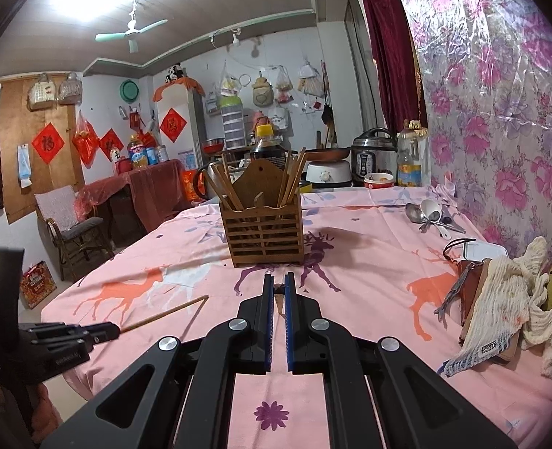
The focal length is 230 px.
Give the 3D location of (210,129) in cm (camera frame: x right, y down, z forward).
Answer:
(-85.7, -122.8, 265.1)

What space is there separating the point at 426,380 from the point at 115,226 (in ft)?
9.067

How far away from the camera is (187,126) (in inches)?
92.93

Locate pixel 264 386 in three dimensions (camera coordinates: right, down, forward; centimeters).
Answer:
(-1.2, 16.8, 18.9)

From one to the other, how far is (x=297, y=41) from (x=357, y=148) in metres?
2.105

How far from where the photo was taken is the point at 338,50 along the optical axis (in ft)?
6.040

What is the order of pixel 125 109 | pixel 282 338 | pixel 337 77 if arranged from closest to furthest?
pixel 282 338
pixel 337 77
pixel 125 109

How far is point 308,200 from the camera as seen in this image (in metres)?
0.739

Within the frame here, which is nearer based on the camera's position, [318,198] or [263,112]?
[318,198]

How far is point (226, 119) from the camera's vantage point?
87.24 inches

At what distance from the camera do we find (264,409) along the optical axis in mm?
161

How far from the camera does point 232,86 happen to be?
94.12 inches

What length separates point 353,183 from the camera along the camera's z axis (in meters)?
1.060

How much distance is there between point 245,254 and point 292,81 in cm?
251.7

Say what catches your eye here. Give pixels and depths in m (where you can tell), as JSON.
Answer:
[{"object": "chair", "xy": [72, 223]}, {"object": "slatted wooden utensil holder", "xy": [265, 231], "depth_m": 0.410}]

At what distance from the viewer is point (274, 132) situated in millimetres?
2401

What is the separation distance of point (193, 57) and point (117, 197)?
2.158m

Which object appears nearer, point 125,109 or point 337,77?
point 337,77
